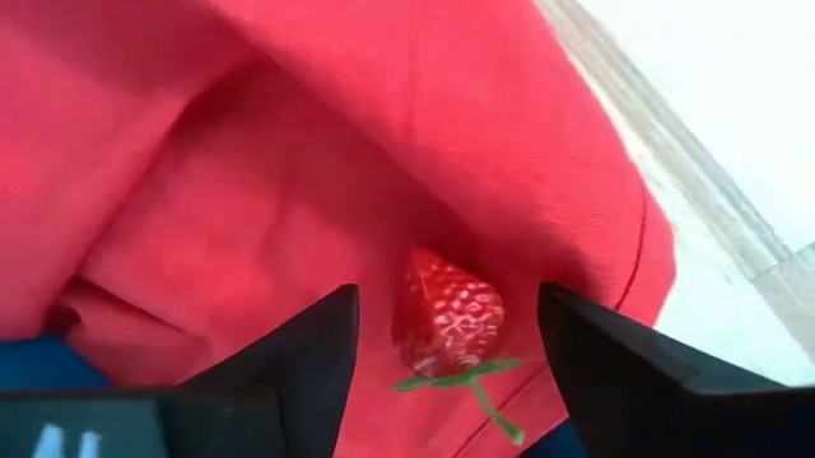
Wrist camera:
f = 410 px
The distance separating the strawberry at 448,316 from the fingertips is 1.1 cm.
